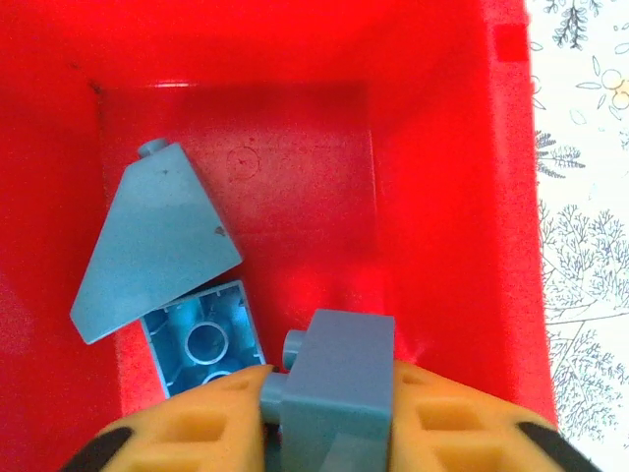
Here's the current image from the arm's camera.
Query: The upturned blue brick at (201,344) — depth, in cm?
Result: Around 11.8 centimeters.
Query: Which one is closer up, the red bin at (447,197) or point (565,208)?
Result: The red bin at (447,197).
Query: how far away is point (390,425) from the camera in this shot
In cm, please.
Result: Around 6.5 centimeters.
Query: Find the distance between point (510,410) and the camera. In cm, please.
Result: Around 6.6 centimeters.
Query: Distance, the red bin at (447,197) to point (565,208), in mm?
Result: Around 92 millimeters.
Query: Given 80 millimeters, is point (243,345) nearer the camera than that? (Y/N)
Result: N.
